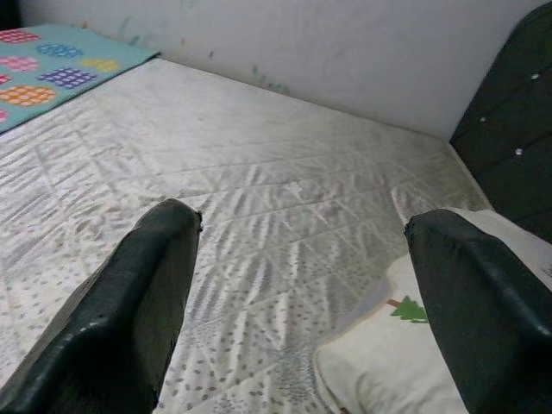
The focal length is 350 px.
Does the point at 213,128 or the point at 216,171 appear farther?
the point at 213,128

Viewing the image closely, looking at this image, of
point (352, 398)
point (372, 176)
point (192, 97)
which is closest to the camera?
point (352, 398)

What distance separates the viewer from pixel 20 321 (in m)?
0.469

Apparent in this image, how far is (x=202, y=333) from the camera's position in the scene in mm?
512

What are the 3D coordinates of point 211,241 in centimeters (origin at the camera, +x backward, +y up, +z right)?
(-66.7, -6.9, -11.8)

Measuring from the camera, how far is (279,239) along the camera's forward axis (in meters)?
0.717

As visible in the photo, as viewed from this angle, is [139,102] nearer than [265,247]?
No

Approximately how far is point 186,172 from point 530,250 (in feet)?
2.278

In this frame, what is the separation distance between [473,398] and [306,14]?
1422 mm

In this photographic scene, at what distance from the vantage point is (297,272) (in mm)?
655

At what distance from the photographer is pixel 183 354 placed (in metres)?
0.481

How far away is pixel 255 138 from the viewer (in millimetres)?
1048

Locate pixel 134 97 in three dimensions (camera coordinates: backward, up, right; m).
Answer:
(-1.079, 0.326, -0.429)

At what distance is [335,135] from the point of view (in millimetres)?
1204

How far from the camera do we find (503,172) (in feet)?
3.415

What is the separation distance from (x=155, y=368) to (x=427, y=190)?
1.085m

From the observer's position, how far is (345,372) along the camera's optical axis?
434 mm

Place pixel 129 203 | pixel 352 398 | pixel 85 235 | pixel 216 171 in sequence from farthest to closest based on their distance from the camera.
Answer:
pixel 216 171
pixel 129 203
pixel 85 235
pixel 352 398

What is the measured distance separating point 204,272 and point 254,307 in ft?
0.345

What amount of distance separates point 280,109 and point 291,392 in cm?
101.0

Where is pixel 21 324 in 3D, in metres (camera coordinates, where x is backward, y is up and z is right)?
(-0.466, -0.158, -0.333)

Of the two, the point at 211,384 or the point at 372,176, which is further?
the point at 372,176

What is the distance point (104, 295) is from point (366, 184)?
0.971m
